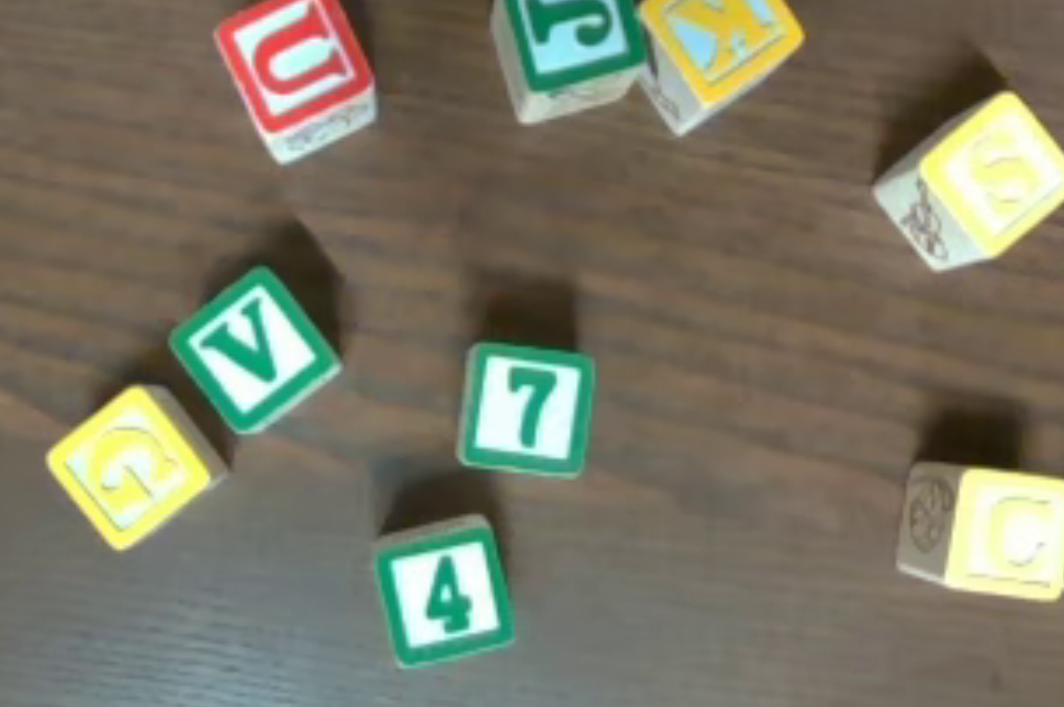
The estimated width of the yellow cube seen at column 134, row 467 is 3.3 centimeters.
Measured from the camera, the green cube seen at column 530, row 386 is 27.5 centimeters away.
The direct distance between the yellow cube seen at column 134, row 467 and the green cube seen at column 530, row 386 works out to 9.8 centimeters.
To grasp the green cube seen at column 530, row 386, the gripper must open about 3.1 centimeters.
